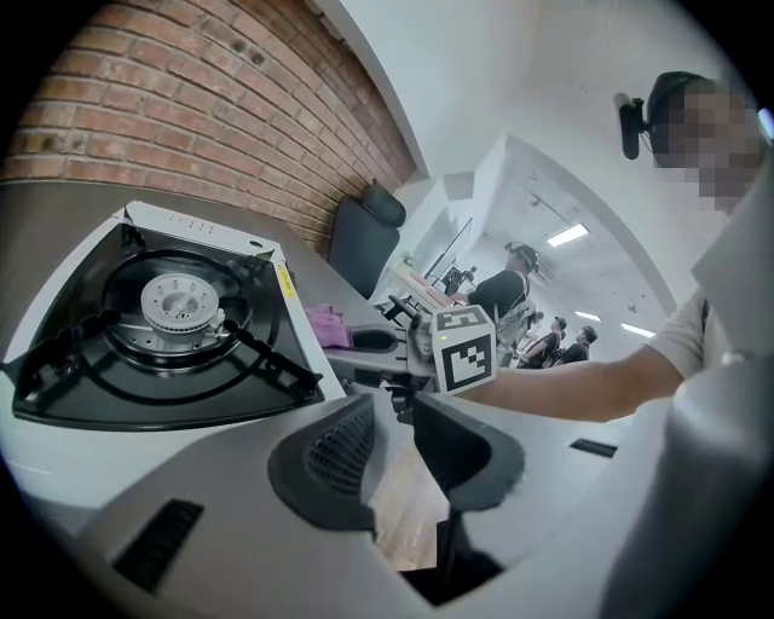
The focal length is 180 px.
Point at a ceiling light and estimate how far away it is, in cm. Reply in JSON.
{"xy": [554, 239], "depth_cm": 269.0}
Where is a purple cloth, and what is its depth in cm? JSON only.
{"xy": [329, 328], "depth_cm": 19.0}
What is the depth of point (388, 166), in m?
0.906
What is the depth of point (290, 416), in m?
0.074
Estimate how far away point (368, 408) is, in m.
0.101
